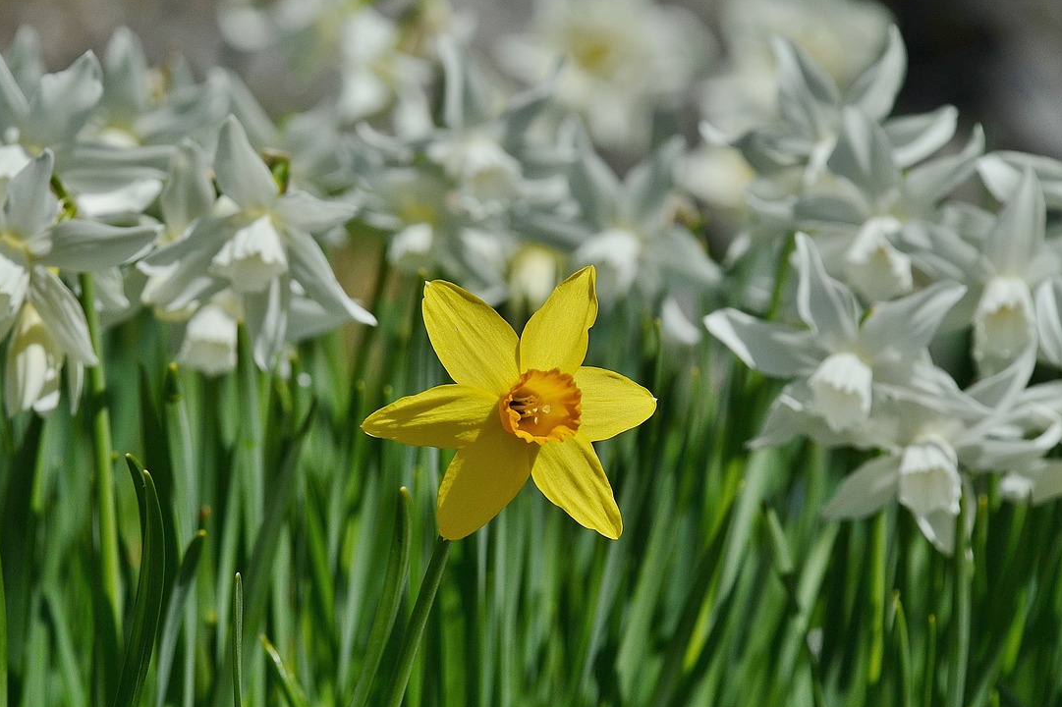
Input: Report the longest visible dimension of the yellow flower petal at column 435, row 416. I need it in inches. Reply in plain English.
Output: The physical length of the yellow flower petal at column 435, row 416 comes to roughly 1.1 inches.
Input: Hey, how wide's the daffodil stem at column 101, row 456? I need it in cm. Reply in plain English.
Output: The width of the daffodil stem at column 101, row 456 is 0.5 centimetres.
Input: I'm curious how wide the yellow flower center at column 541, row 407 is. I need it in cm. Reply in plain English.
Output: A grasp on the yellow flower center at column 541, row 407 requires a jaw opening of about 1.8 centimetres.
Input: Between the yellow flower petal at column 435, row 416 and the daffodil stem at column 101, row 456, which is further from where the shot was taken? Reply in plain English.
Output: Looking at the daffodil stem at column 101, row 456 and the yellow flower petal at column 435, row 416, the one further back is the daffodil stem.
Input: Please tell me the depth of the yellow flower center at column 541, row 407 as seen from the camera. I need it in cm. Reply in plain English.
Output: The yellow flower center at column 541, row 407 has a depth from the camera of 31.9 centimetres.
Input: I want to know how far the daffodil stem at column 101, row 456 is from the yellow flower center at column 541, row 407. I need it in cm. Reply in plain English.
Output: The vector from the daffodil stem at column 101, row 456 to the yellow flower center at column 541, row 407 has a length of 14.0 centimetres.
